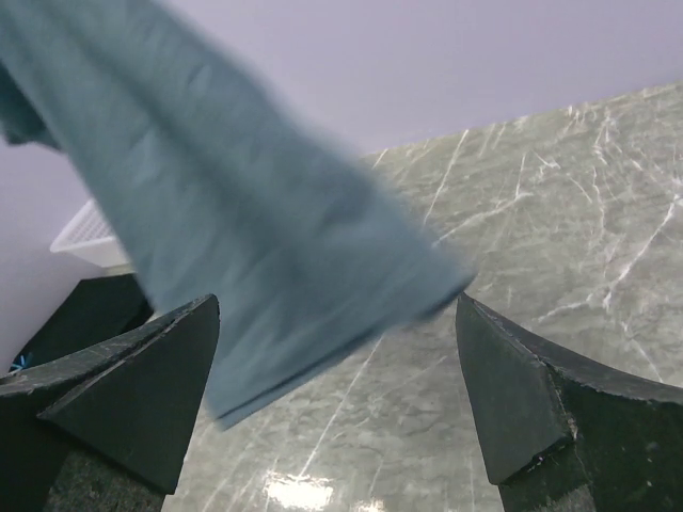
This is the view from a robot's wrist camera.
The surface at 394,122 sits 29.6 in from the camera.
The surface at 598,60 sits 24.0 in from the camera.
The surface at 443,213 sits 24.0 in from the camera.
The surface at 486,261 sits 20.5 in from the camera.
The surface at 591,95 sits 25.4 in from the camera.
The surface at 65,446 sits 2.8 in from the camera.
